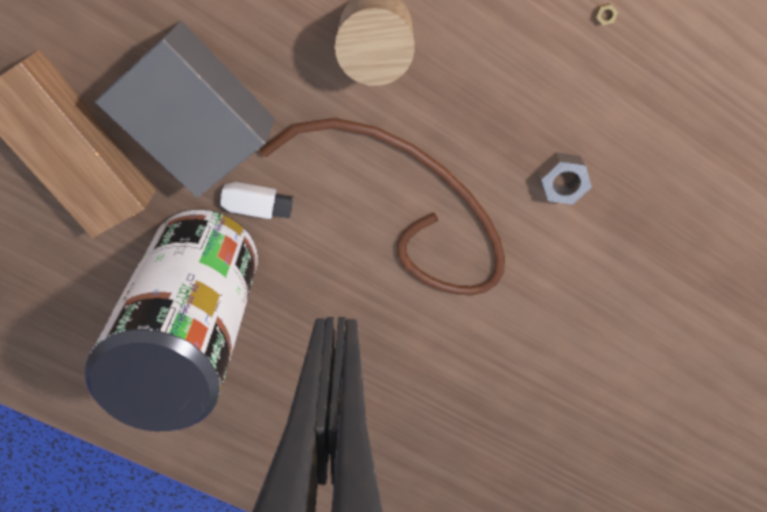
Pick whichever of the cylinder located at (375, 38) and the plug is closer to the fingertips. cylinder
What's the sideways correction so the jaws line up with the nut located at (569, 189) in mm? 121 to the right
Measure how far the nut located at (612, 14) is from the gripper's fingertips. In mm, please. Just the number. 281
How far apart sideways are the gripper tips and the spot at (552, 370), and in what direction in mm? 129 to the right
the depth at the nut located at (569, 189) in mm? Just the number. 420
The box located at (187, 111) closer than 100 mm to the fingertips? no
